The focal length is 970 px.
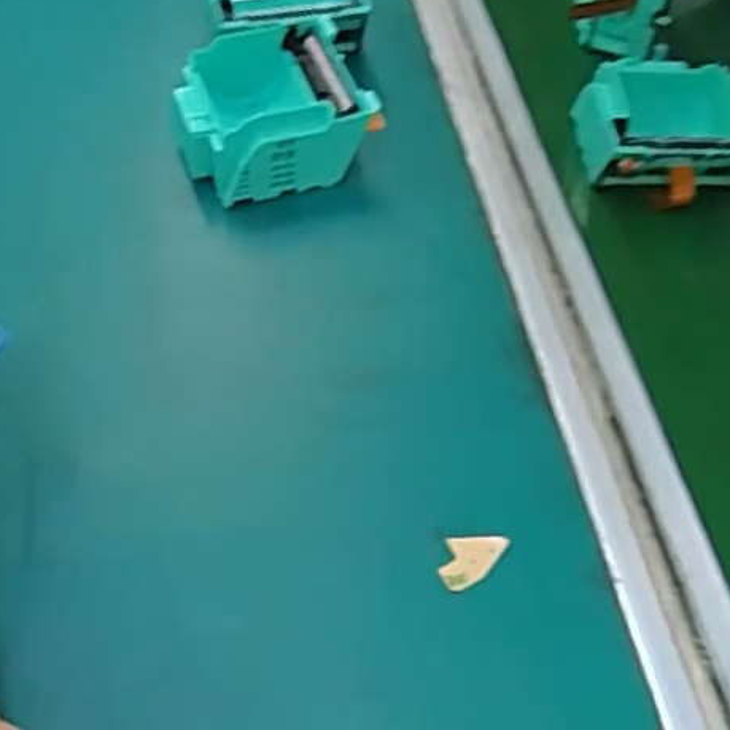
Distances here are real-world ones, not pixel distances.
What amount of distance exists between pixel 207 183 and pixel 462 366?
146mm

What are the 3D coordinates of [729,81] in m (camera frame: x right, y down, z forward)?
(0.174, -0.135, 0.451)

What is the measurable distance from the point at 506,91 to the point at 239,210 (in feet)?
0.49

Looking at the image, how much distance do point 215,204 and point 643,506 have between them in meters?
0.23

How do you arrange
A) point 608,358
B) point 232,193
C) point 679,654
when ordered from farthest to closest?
point 232,193
point 608,358
point 679,654

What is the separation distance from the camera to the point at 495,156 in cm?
45.5

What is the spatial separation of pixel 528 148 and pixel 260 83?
133 mm

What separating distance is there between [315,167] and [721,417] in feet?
0.69

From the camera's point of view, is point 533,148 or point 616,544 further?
point 533,148

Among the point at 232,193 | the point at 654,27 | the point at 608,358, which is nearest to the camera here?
the point at 608,358

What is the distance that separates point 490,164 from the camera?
1.490 feet

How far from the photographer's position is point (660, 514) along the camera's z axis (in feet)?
1.13

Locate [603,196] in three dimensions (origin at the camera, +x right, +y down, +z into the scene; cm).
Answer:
(11.3, -8.0, 45.2)

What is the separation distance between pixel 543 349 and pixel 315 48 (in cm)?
17.9

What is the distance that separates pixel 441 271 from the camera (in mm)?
404

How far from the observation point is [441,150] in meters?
0.47

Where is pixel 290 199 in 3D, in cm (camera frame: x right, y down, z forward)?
(-3.4, -7.5, 43.5)

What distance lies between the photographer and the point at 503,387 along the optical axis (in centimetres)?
37.7

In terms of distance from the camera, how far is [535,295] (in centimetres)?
41.1

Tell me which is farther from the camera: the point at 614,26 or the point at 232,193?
the point at 614,26

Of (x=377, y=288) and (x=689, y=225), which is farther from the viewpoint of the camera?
(x=689, y=225)

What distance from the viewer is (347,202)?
0.44 metres

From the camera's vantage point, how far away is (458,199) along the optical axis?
0.44 metres
